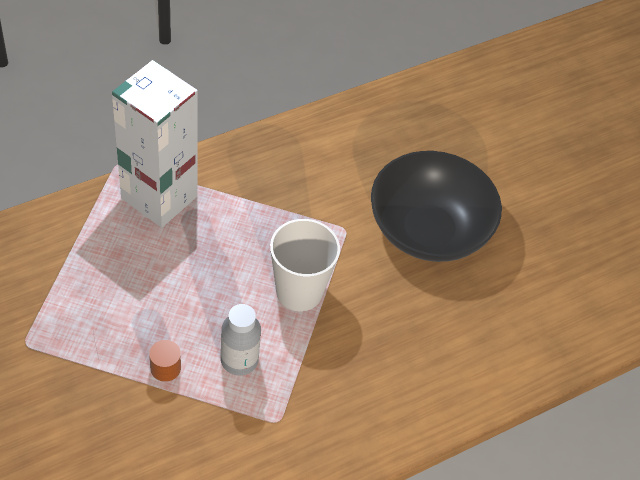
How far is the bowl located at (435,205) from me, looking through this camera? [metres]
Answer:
1.54 metres.
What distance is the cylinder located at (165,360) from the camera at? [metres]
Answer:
1.34 metres.
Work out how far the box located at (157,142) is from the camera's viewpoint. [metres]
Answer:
1.35 metres.
